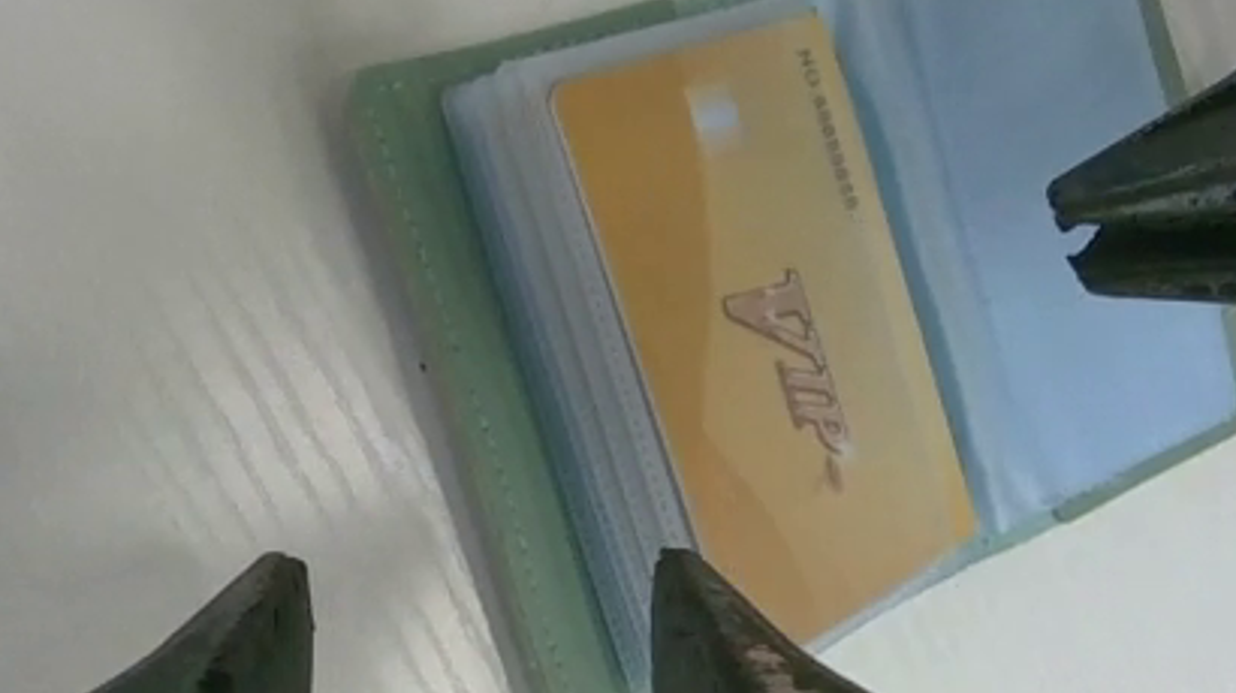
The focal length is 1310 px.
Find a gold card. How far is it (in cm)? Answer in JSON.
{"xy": [709, 131], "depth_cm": 18.4}
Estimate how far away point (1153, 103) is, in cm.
23.9
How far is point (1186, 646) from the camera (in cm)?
24.4
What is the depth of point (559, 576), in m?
0.189
